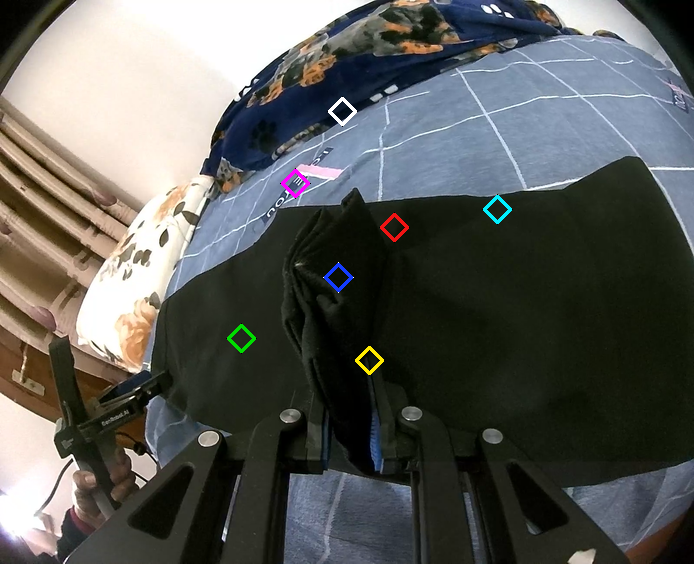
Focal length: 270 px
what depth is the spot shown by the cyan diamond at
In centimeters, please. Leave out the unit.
14.3

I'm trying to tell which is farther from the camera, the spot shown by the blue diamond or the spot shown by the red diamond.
spot shown by the red diamond

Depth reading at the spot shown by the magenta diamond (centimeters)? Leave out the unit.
36.0

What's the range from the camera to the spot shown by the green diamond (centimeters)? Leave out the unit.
23.9

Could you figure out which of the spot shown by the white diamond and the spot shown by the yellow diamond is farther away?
spot shown by the white diamond

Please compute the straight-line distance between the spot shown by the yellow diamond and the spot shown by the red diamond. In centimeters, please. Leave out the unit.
10.6

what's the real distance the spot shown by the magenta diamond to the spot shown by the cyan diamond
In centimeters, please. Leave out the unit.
29.5

